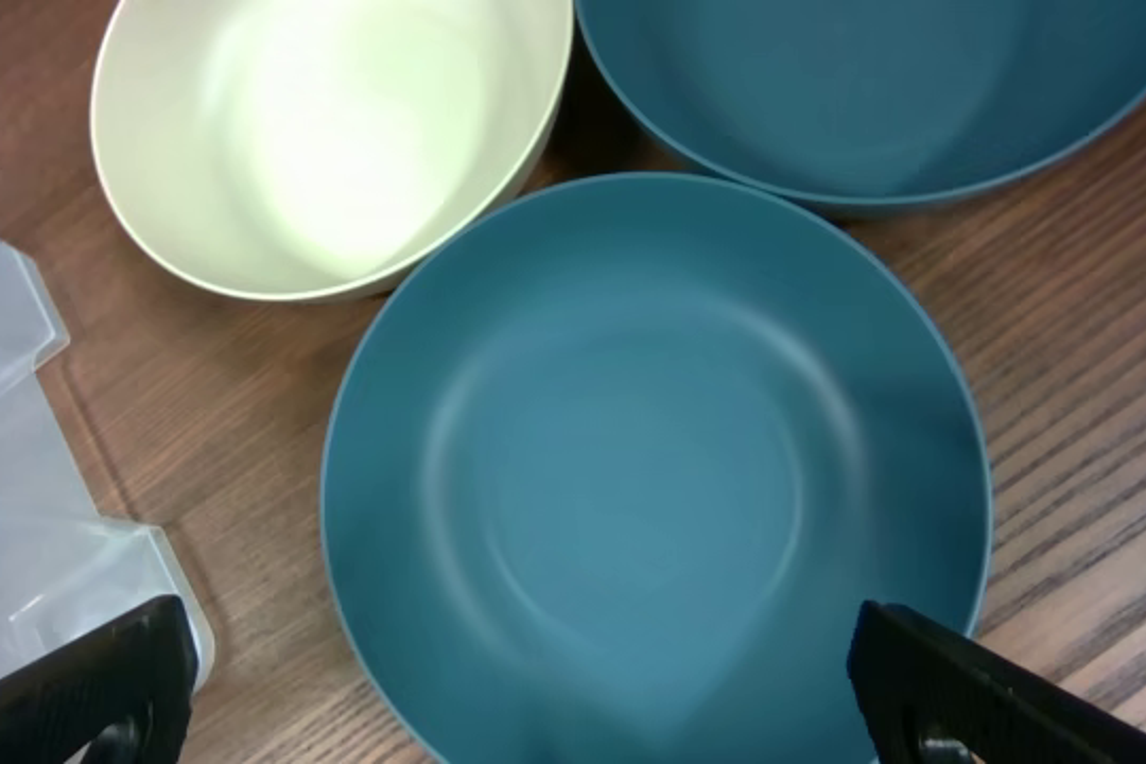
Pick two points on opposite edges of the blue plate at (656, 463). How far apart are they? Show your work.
True size ≈ 19.9 cm
Edge pixels: (325, 469), (985, 469)
Size in the image = 985 − 325 = 660 px
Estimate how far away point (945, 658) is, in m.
0.075
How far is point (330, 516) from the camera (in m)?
0.223
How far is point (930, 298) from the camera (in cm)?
24.8
